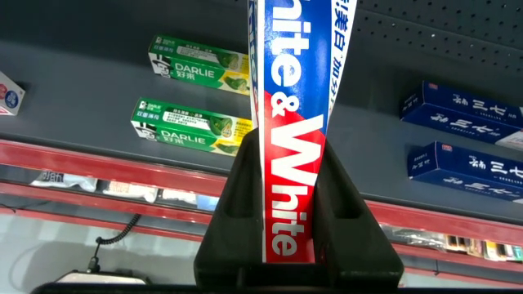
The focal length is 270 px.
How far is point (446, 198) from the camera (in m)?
0.373
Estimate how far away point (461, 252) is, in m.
0.758
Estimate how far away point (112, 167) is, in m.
0.337
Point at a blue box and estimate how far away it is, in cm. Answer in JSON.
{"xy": [447, 166], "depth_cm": 33.0}
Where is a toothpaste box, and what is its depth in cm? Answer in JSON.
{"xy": [442, 109], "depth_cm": 36.4}
